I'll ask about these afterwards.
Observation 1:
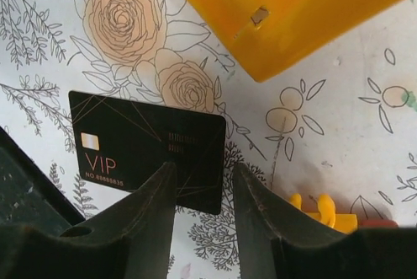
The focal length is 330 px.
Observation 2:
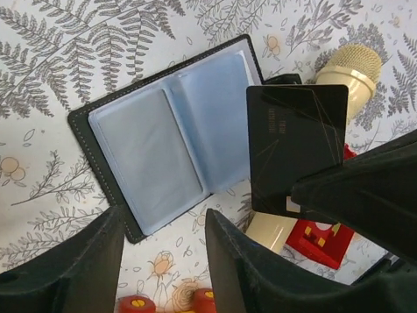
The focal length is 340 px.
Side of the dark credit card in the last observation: right.
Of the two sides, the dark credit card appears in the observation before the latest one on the left.
